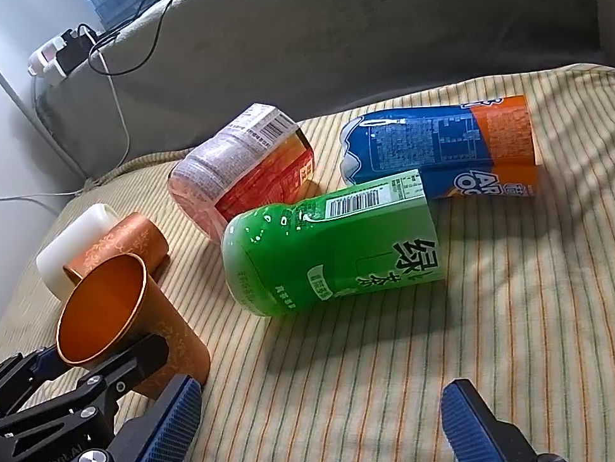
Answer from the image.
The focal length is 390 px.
Is the pink-red jar down or up from the green bottle as it appears in the image?
A. down
B. up
Answer:
B
Is the green bottle too wide to fit between the fingers when they open to 3 centimetres?
A. No
B. Yes
Answer:
B
